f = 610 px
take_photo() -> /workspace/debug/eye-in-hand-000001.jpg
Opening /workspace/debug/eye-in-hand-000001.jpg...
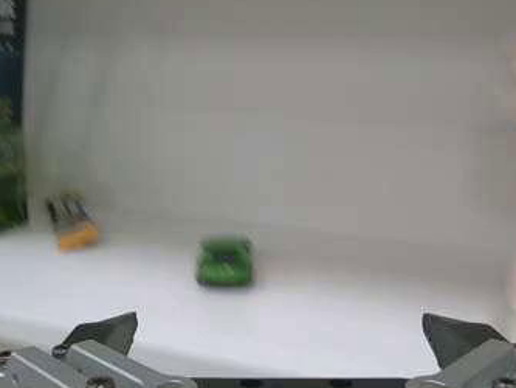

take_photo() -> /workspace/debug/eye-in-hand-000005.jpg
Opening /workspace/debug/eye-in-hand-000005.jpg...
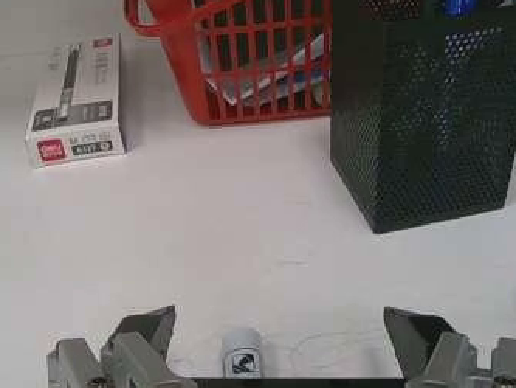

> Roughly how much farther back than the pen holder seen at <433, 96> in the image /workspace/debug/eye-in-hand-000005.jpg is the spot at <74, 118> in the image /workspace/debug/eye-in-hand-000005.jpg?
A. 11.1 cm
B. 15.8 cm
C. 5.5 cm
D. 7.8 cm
A. 11.1 cm
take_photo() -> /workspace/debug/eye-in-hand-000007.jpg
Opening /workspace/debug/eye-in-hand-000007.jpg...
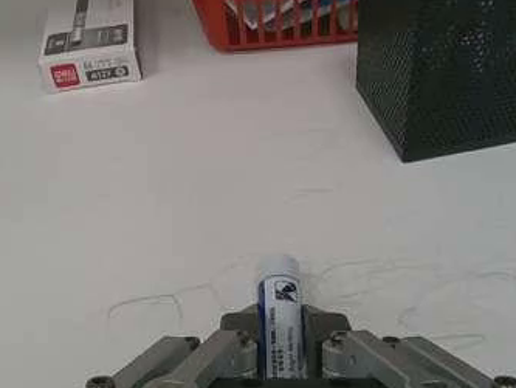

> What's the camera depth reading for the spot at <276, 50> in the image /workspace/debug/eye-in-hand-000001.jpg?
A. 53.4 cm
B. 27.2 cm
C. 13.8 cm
A. 53.4 cm
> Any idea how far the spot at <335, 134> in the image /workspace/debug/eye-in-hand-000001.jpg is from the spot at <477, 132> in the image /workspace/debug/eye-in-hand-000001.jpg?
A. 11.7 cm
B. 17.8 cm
A. 11.7 cm
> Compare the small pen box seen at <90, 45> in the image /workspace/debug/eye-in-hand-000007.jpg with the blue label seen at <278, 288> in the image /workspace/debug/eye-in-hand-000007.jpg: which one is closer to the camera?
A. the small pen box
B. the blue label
B. the blue label
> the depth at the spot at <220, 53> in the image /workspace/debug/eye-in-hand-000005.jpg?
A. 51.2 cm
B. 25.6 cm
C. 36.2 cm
C. 36.2 cm
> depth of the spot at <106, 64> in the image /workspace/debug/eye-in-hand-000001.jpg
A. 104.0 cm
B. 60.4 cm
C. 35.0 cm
B. 60.4 cm
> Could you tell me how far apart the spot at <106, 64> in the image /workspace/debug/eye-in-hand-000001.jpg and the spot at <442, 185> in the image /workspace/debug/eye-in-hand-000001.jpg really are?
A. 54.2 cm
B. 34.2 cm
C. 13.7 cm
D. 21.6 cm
B. 34.2 cm
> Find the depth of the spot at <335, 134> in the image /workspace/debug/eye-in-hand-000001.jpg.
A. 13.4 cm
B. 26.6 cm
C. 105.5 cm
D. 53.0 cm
D. 53.0 cm
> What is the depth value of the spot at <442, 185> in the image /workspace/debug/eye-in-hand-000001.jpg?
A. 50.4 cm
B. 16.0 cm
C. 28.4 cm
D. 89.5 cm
A. 50.4 cm
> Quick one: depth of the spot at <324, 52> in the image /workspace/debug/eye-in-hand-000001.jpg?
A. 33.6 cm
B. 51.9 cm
B. 51.9 cm
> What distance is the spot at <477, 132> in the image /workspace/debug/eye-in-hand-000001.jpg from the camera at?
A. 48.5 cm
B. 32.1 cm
A. 48.5 cm
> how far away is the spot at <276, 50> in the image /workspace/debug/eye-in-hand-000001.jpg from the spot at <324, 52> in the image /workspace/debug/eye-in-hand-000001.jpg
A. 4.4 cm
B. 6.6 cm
A. 4.4 cm
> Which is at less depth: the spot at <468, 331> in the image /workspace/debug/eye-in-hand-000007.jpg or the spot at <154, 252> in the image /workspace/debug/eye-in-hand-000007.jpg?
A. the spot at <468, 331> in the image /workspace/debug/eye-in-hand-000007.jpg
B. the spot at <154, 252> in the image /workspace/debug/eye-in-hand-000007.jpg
A. the spot at <468, 331> in the image /workspace/debug/eye-in-hand-000007.jpg
